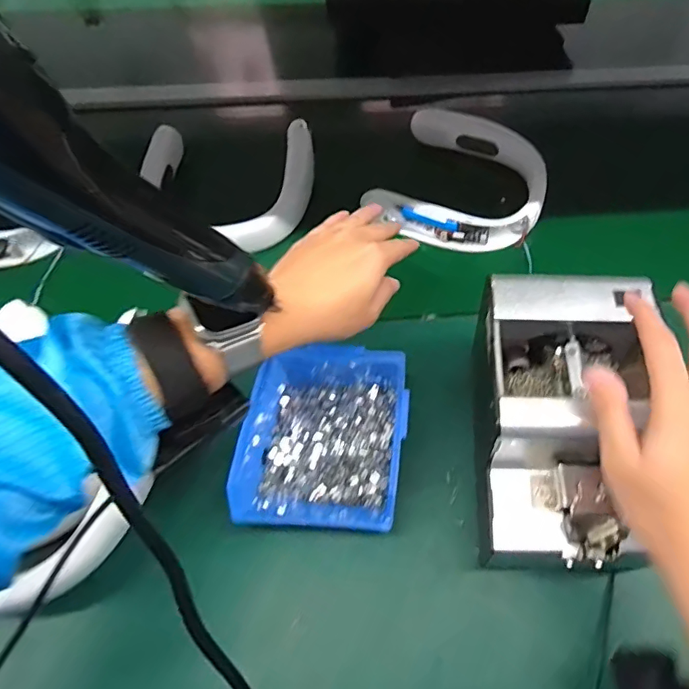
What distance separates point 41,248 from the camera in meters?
0.64

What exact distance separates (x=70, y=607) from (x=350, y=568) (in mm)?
205

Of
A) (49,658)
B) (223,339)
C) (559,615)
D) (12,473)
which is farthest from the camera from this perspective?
(49,658)

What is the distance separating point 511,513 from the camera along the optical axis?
14.26 inches

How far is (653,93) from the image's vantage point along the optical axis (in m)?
0.77

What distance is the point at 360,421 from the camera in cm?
47.8

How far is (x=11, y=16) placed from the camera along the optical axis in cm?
108.9

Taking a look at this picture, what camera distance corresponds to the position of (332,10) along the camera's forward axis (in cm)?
76.9

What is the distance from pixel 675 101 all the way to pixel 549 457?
2.548 feet

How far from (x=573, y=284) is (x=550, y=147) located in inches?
24.10

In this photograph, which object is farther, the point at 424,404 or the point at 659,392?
the point at 424,404

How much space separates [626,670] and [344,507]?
22.1cm

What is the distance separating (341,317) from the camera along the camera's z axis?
0.37 m

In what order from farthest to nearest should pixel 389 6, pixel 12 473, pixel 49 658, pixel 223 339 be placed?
1. pixel 389 6
2. pixel 49 658
3. pixel 223 339
4. pixel 12 473

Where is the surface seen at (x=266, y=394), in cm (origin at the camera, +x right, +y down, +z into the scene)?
(-6.6, 4.1, 49.6)

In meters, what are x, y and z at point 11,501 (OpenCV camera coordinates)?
(-0.146, 0.067, 0.274)

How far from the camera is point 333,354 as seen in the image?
1.690 ft

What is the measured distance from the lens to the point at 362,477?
0.45 m

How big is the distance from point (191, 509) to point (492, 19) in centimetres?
82.5

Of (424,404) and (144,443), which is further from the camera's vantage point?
(424,404)

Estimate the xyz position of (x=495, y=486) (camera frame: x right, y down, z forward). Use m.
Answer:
(0.109, 0.098, 0.369)

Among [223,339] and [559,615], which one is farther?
[559,615]

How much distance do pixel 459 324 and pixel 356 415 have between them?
13.2cm
